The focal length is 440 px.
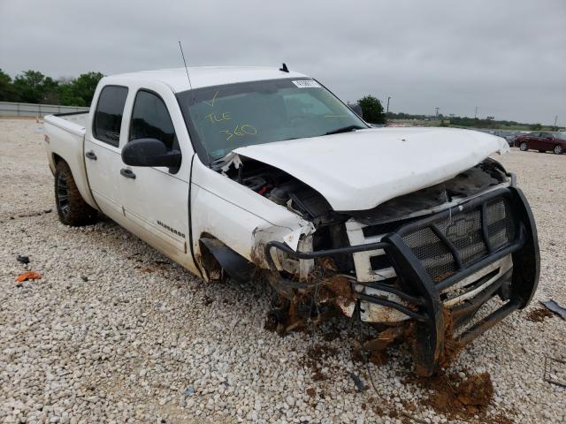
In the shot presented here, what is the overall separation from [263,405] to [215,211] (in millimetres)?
1238

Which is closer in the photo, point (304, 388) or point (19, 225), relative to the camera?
point (304, 388)

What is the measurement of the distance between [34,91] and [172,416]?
69034 millimetres

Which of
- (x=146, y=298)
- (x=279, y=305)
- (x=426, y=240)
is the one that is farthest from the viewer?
(x=146, y=298)

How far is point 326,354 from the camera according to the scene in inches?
119

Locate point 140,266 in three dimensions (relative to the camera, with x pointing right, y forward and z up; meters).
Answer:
(-1.46, 4.48, -0.56)

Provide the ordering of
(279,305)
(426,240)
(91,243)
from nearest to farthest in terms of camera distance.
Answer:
(426,240), (279,305), (91,243)

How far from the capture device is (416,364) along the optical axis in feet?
8.35

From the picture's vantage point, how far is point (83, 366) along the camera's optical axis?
115 inches

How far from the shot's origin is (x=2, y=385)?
270 centimetres

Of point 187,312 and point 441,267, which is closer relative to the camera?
point 441,267

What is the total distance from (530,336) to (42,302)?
3.91 m

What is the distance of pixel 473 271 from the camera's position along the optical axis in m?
2.57

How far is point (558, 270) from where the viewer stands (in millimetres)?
4711

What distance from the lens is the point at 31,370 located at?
112 inches

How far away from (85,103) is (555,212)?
6436cm

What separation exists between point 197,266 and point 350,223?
1355 mm

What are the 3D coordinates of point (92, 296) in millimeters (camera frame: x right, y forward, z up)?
(-1665, 3834, -738)

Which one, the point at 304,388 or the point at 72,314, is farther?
the point at 72,314

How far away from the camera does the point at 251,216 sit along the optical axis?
8.70 feet

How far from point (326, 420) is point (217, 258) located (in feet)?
3.86

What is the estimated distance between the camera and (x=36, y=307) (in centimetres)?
360

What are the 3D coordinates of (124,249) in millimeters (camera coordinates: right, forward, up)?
(-1783, 4930, -422)
